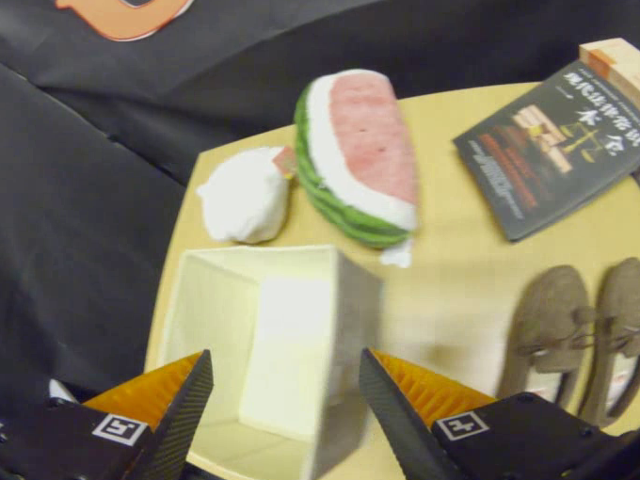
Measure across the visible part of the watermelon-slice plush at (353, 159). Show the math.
True size ≈ 13.9 cm
Opposite edges: (297, 164), (413, 155)
Size in pixels = √((413 - 297)² + (164 - 155)²) = 116 px
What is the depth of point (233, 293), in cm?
37.9
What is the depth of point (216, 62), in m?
0.54
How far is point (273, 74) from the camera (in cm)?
55.9
